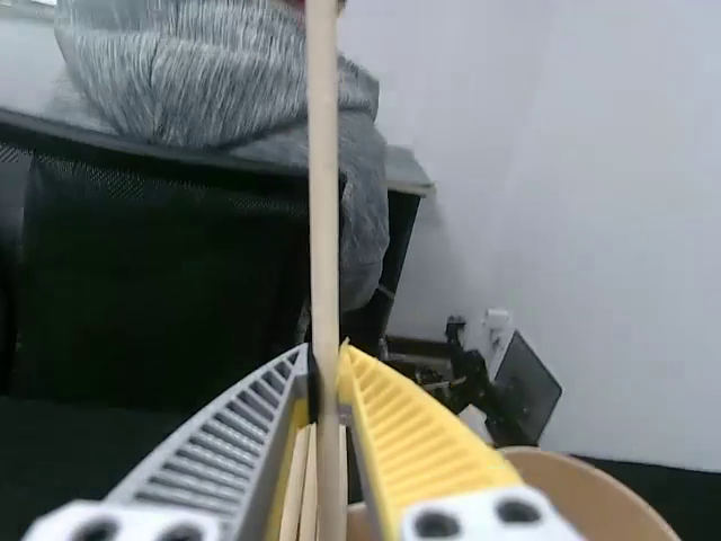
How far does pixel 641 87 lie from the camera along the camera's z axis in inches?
40.00

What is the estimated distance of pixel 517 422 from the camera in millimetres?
1289

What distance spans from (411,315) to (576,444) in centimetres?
79.1

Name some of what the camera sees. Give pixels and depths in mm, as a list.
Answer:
- black chair (147, 282): 606 mm

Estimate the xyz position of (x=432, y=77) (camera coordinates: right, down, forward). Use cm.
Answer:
(26.6, -58.9, 162.0)

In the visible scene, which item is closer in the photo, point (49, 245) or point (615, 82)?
point (49, 245)

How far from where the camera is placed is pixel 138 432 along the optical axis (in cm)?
40.0

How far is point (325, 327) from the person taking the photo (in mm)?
129

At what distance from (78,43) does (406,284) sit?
1.36m

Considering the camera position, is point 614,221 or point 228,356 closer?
point 228,356

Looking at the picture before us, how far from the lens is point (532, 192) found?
1369 millimetres

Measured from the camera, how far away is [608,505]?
19.0 cm

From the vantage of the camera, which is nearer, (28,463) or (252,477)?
(252,477)

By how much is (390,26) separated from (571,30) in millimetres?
588

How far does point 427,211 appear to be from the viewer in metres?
1.69

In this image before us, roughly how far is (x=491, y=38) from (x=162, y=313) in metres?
1.31

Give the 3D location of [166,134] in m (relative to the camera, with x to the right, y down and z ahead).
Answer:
(-0.190, -0.134, 0.535)

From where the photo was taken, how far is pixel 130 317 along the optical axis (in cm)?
62.9
